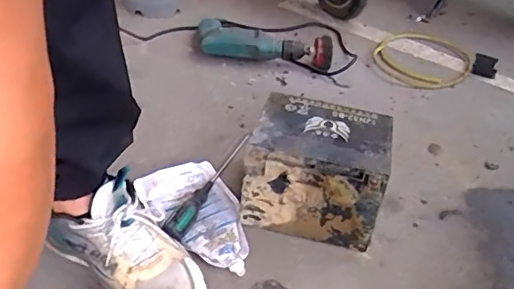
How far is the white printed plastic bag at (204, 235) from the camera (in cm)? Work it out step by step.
Opposite edges: (142, 176), (241, 276)
Physical size ≈ 18.7 cm
Size in pixels = sqrt((241 - 142)^2 + (276 - 176)^2) = 141 px
Focal length ≈ 500 px
Depth = focal length * physical size / size in pixels = 500 * 18.7 / 141 = 66.3 cm
